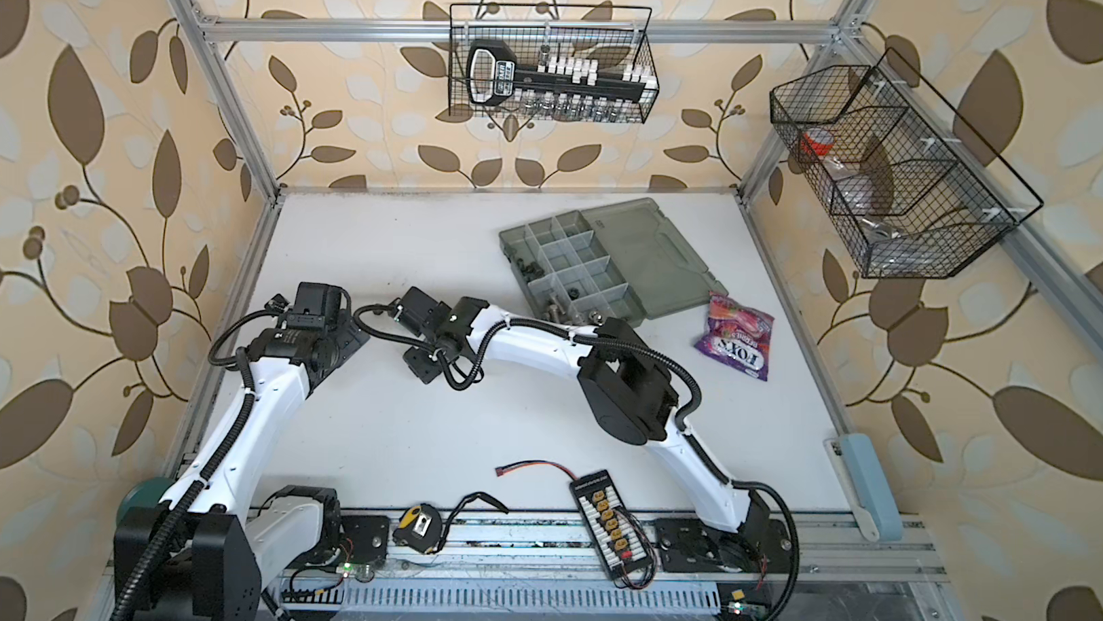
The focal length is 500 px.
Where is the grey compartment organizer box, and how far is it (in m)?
(630, 255), 1.090 m
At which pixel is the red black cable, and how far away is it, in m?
(506, 467), 0.827 m
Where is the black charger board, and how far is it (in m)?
(596, 494), 0.779 m
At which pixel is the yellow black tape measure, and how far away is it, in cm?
(419, 520), 75.0 cm
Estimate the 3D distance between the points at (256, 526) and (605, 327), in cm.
44.9
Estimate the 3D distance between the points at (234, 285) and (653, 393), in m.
0.927
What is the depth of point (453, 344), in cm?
69.4
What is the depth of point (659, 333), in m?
0.982
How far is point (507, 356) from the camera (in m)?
0.644
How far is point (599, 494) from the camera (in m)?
0.780
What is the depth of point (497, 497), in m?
0.799
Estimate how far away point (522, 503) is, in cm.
79.3
